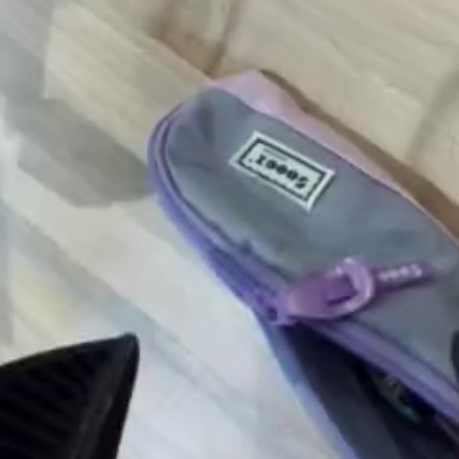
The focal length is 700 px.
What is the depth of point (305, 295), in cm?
23.8
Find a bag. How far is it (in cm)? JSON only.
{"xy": [360, 284], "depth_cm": 24.1}
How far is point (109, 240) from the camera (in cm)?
39.9
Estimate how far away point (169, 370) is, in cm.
41.0
